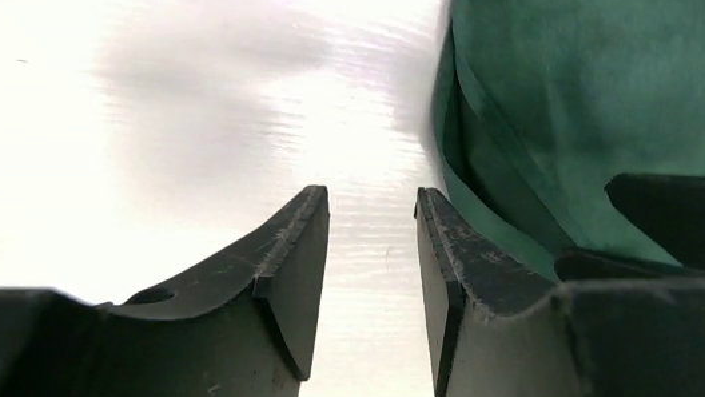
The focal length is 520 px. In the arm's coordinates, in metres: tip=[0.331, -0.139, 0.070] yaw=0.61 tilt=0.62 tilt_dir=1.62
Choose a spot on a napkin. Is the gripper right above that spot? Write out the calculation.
Napkin: at (629, 40)
Spot straight below the gripper: (321, 129)
Offset right in the image ≈ 0.142 m
Offset up in the image ≈ 0.025 m
Image right, in the arm's axes = (cos(yaw), sin(yaw)) = (cos(0.61), sin(0.61)) = (0.820, 0.573)
Image up, in the arm's axes = (-sin(yaw), cos(yaw)) = (-0.573, 0.820)
Move = offset right * image right + offset up * image up = 0.142 * (0.820, 0.573) + 0.025 * (-0.573, 0.820) = (0.102, 0.102) m
Target = tip + move = (0.331, -0.139) + (0.102, 0.102) = (0.433, -0.037) m
Length of the move = sqrt(0.102^2 + 0.102^2) = 0.144 m
Lined up (within 0.02 m)? 0.144 >= 0.02, so no
